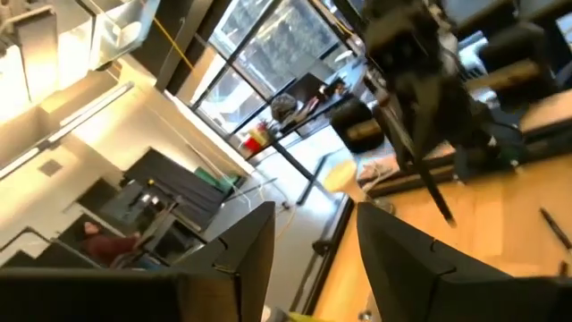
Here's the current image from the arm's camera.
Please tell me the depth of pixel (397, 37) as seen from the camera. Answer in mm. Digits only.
259
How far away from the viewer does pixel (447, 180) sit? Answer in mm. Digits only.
645
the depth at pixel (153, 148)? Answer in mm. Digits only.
4876
